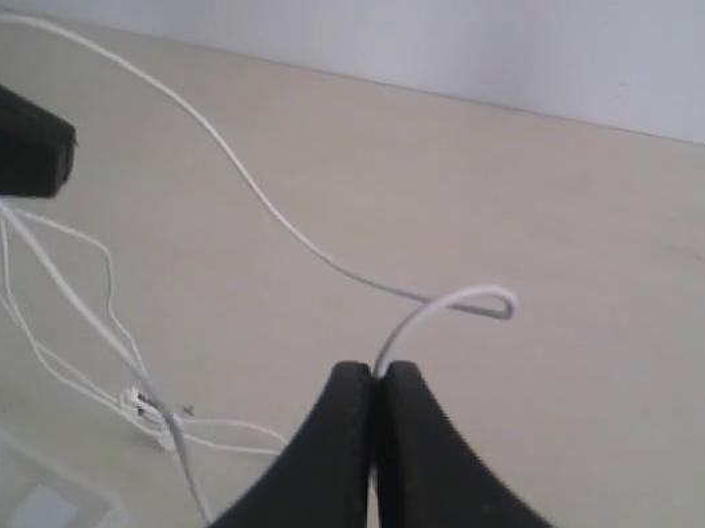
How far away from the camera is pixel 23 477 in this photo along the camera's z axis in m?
0.367

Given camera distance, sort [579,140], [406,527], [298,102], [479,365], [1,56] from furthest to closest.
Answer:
1. [1,56]
2. [298,102]
3. [579,140]
4. [479,365]
5. [406,527]

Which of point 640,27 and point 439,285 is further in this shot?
point 640,27

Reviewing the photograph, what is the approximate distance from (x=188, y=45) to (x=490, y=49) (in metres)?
0.337

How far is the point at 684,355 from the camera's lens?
0.396 m

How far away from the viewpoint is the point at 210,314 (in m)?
0.440

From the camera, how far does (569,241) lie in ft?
1.536

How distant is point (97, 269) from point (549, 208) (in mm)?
336

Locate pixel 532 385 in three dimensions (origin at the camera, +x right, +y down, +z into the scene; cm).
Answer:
(10.6, 7.2, 38.7)

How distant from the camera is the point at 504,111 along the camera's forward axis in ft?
1.924

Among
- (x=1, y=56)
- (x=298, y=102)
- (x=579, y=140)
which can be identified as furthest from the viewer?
(x=1, y=56)

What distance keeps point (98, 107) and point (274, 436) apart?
0.404 meters

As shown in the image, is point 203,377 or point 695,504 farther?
point 203,377

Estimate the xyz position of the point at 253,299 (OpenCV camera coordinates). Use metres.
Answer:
(-0.067, 0.024, 0.447)

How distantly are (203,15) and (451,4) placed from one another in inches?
10.76

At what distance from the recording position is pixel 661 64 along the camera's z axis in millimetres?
499

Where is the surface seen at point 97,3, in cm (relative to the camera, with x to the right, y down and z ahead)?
(-28.5, -29.2, 73.0)

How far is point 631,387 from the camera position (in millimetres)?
383

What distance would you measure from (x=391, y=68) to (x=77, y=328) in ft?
1.182

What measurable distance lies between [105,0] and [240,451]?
1.869ft

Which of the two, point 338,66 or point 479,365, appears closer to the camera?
point 479,365

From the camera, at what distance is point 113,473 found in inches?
14.42

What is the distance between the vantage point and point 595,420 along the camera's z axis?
370 millimetres
